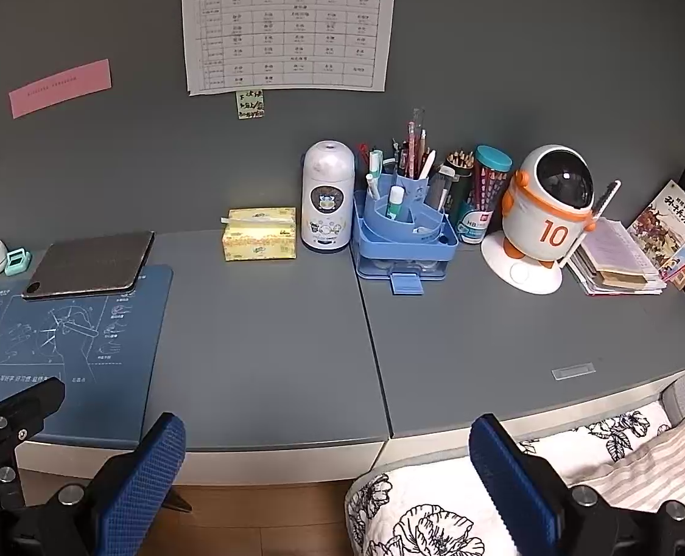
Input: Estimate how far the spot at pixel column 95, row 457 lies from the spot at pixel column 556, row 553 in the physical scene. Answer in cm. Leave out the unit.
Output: 54.3
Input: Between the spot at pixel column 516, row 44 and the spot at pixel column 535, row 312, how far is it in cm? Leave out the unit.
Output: 45.6
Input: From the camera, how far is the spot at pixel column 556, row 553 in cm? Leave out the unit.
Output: 5.5
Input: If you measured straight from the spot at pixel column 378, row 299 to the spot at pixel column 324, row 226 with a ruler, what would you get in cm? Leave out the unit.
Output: 14.6
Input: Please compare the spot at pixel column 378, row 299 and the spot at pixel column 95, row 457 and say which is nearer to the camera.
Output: spot at pixel column 95, row 457
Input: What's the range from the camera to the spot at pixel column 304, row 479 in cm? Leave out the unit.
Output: 51.0
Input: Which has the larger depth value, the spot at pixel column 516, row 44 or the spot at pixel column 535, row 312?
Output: spot at pixel column 535, row 312
